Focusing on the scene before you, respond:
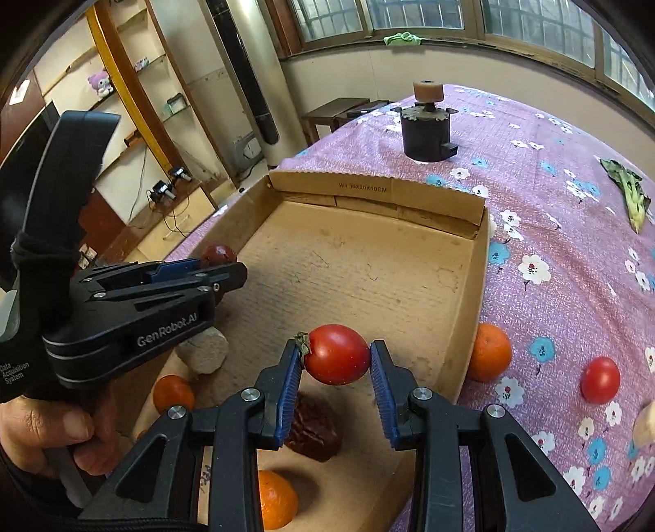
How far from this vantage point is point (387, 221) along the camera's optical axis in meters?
0.20

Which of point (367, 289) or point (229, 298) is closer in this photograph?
point (367, 289)

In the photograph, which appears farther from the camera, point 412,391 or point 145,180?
point 145,180

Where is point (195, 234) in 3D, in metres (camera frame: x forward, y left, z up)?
(0.255, 0.159, 0.054)

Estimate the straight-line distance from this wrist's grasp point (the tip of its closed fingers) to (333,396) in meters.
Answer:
0.03

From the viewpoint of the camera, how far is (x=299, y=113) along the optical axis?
1681 mm

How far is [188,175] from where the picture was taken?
1443 millimetres

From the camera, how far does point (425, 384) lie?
0.420 feet

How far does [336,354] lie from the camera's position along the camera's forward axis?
109mm

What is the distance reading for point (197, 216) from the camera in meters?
1.46

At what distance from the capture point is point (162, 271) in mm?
145

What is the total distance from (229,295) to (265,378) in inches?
4.89

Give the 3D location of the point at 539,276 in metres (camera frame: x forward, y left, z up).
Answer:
(0.142, -0.154, 0.004)

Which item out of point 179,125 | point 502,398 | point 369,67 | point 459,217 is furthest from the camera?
point 179,125

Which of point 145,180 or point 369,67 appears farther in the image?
point 145,180

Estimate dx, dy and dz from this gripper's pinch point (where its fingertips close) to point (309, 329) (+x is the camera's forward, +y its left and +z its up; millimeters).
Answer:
(34, 17, 5)

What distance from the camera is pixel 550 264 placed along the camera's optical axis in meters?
0.14

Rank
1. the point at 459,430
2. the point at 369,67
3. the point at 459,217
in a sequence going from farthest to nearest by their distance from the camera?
the point at 369,67
the point at 459,217
the point at 459,430

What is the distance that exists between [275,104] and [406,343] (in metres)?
1.85

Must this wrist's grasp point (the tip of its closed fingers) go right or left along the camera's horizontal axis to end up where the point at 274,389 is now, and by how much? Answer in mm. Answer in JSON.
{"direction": "left", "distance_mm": 22}

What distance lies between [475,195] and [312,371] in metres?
0.15

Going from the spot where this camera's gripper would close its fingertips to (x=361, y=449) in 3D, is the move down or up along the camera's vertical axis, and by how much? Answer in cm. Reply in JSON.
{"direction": "down", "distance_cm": 5.5}

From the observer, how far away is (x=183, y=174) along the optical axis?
140.5 centimetres

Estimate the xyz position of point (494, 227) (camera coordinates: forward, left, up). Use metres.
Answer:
(0.170, -0.129, 0.044)

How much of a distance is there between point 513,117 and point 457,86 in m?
0.21

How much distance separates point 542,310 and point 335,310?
149 mm

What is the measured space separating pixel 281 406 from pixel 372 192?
6.69 inches
